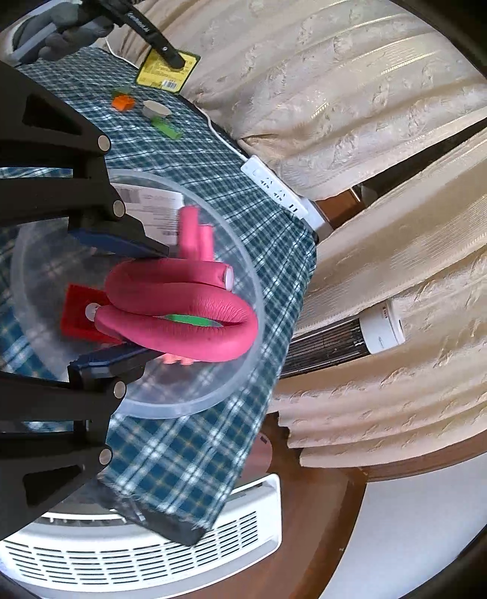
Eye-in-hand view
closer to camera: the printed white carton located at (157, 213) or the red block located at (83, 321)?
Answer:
the red block
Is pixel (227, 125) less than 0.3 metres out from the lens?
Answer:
no
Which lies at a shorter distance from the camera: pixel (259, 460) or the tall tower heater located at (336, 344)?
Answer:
the tall tower heater located at (336, 344)
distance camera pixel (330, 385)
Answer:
roughly 0.732 metres
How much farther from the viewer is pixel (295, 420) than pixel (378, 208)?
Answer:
roughly 0.602 metres
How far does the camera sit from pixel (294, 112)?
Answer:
roughly 0.377 metres
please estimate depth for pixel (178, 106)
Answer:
roughly 0.435 metres
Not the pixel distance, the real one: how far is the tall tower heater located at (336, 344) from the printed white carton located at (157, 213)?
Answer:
roughly 0.560 metres
